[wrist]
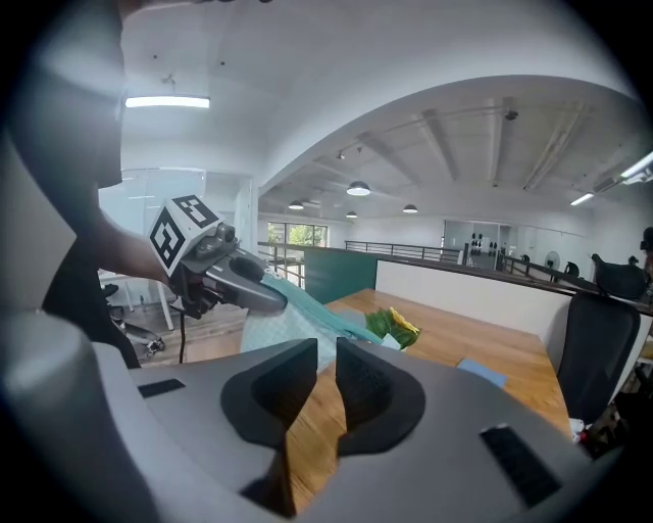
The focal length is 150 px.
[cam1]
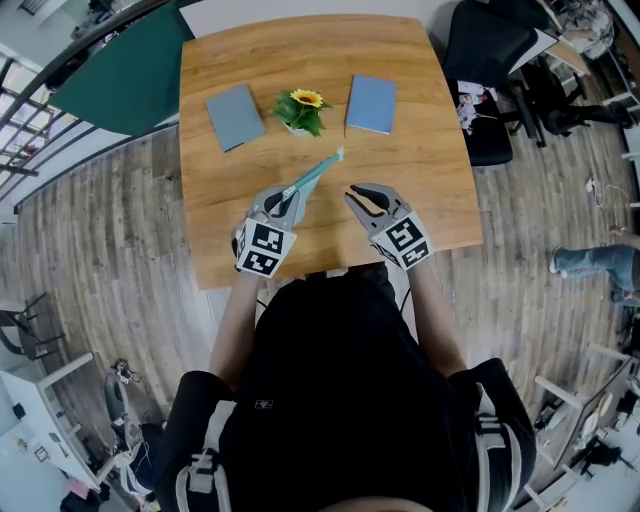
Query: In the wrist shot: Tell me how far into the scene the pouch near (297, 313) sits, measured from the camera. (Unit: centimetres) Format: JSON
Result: {"value_cm": 19}
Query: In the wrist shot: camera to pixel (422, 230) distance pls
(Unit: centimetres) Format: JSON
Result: {"value_cm": 473}
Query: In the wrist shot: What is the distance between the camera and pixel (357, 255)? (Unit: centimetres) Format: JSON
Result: {"value_cm": 106}
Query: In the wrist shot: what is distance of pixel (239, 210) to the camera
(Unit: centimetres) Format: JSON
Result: {"value_cm": 301}
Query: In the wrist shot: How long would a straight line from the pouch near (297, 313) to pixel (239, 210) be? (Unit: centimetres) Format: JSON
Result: {"value_cm": 359}
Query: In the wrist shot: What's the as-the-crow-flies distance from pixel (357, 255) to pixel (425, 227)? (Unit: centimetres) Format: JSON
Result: {"value_cm": 488}
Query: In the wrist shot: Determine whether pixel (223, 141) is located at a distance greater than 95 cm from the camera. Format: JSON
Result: {"value": true}
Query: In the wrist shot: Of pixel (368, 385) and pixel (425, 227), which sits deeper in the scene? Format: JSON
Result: {"value": "pixel (425, 227)"}
